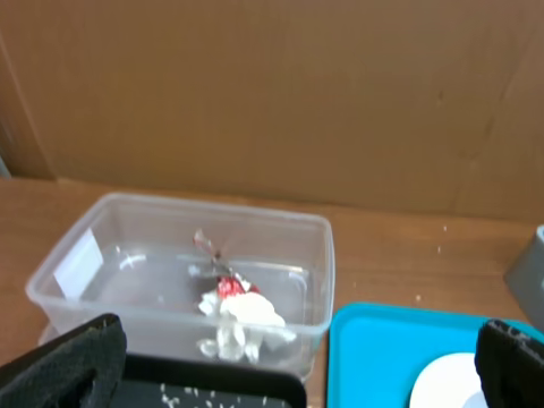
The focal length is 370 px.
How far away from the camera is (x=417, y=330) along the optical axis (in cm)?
48.0

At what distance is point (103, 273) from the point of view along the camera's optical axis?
521mm

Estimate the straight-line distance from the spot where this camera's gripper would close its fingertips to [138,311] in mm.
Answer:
322

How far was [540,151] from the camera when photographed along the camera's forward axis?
59.8cm

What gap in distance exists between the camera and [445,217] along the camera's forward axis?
69.3cm

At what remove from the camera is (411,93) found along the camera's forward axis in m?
0.563

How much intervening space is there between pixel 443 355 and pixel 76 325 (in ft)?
1.430

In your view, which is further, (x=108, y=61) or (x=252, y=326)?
(x=108, y=61)

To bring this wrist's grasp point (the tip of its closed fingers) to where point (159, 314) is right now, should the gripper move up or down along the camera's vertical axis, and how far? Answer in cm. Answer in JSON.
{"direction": "down", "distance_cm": 7.6}

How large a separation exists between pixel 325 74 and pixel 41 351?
55.2 cm

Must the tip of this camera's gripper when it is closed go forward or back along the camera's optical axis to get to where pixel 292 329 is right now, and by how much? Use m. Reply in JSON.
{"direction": "forward", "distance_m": 0.267}

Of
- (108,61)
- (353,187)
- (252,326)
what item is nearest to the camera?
(252,326)

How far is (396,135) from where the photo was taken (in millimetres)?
607

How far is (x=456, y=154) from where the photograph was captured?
24.32 inches

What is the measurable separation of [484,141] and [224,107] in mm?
442

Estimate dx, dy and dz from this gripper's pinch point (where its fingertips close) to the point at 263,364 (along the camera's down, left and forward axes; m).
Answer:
(0.149, 0.016, 0.326)

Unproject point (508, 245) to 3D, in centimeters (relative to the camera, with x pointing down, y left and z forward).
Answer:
(7.6, -43.3, 63.6)

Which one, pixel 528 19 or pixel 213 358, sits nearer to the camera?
pixel 213 358

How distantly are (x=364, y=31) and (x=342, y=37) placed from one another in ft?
0.104

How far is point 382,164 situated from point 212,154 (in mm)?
303

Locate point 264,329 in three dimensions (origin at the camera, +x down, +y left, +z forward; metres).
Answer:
(0.124, 0.006, 0.365)

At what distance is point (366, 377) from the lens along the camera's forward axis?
0.425 meters

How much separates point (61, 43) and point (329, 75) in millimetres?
408

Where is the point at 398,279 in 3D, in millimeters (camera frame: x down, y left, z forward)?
(118, -197, 558)

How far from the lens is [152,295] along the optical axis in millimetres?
510

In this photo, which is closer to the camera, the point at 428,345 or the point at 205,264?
the point at 428,345

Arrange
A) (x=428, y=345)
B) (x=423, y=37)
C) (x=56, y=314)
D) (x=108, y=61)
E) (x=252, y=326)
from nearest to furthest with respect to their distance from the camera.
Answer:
(x=252, y=326), (x=56, y=314), (x=428, y=345), (x=423, y=37), (x=108, y=61)
